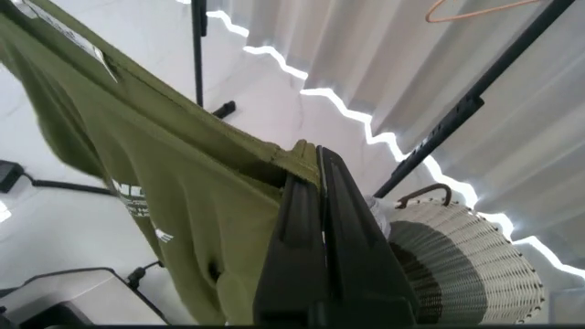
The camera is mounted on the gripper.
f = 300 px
Query: Which is closest to the camera between point (305, 27) and point (520, 274)? Reply in plain English.
Result: Of point (305, 27) and point (520, 274), the lower depth value goes to point (520, 274).
Query: Is the gap between the camera and point (567, 130) smaller than 0.58 m?
Result: nope
Query: does point (356, 132) exceed 3.6 m in distance from the camera
Result: nope
Query: Compute the depth of point (52, 176) in camera coordinates. Use meters. Reply in plain English.
Result: In camera coordinates, point (52, 176) has a depth of 1.015 m.
Query: How far are point (567, 130) and point (499, 15) from each other? Use meters. Reply in plain English.
Result: The real-world distance between point (567, 130) and point (499, 15) is approximately 0.468 m.
Query: Of the two, point (239, 101) and point (499, 15), which one is farther back? Reply in plain English.
Result: Checking point (239, 101) against point (499, 15), the farther from the camera turns out to be point (239, 101).
